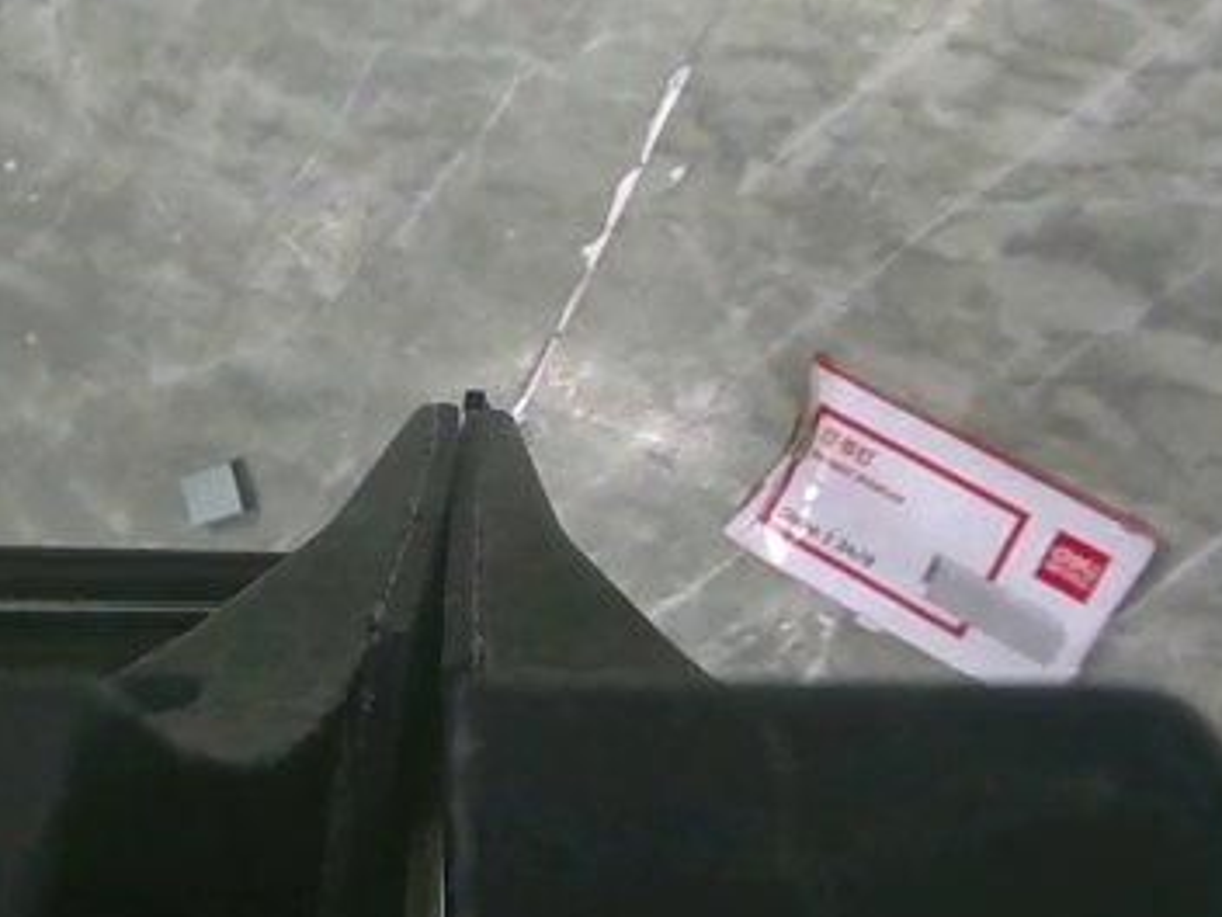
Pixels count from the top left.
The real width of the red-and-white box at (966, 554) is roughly 38 millimetres.
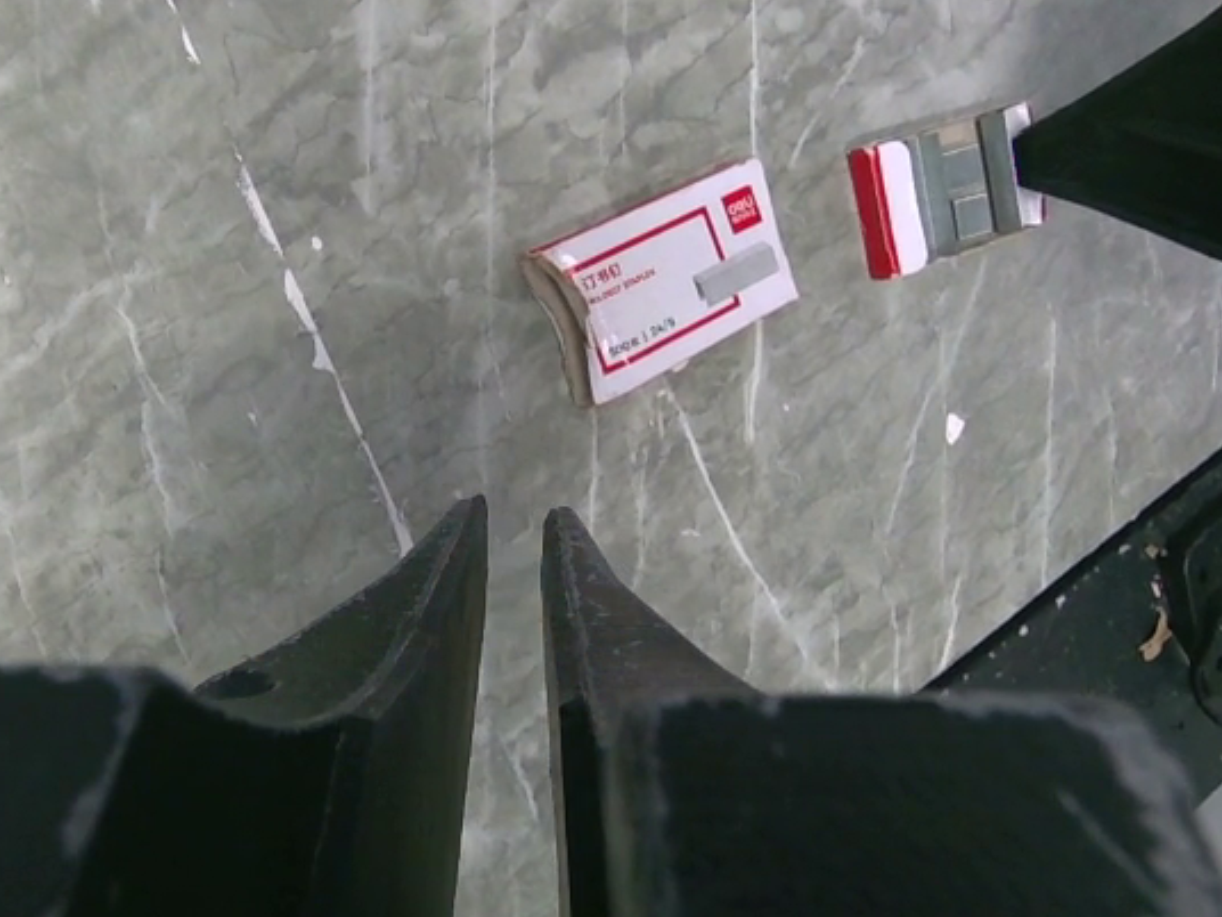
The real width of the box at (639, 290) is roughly 38 millimetres.
